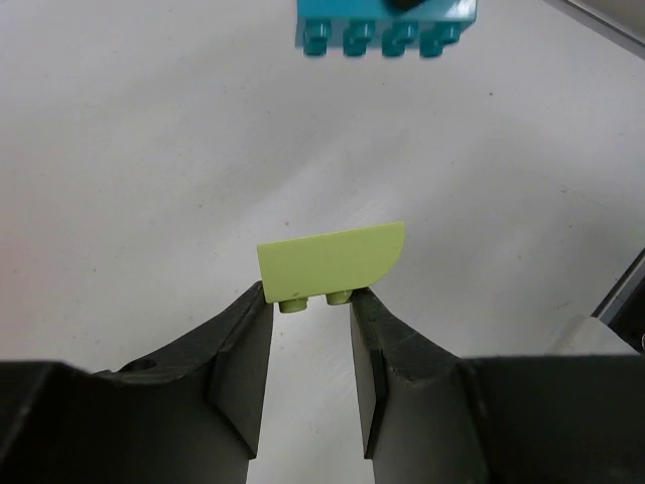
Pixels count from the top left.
the depth at the thin pale lime lego at (331,262), in cm? -> 12.3 cm
Which is nearest the camera out of the surface at (535,330) and the surface at (418,34)? -> the surface at (418,34)
Quick check: how far is the surface at (587,136) from the thin pale lime lego at (331,262), in cm? -> 40.6 cm
From this vantage point, how far off is the surface at (501,238), in cm? -> 35.5 cm
Distance of the surface at (445,242) from camera < 80 cm? -> yes
